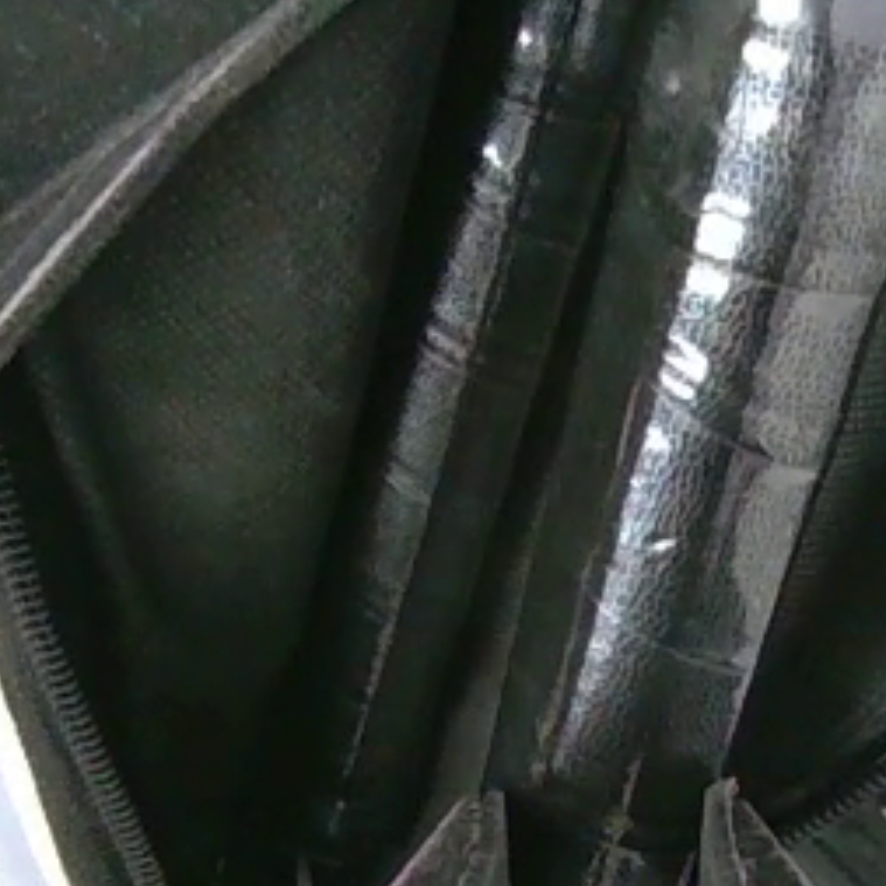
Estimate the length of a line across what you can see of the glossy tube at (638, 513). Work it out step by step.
Physical span ~ 2.5 cm
Edge pixels: (552, 492), (794, 551)
Span in the image = sqrt((794 - 552)**2 + (551 - 492)**2) = 249 px
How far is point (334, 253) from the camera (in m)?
0.15
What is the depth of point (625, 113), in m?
0.13
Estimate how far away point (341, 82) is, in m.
0.14
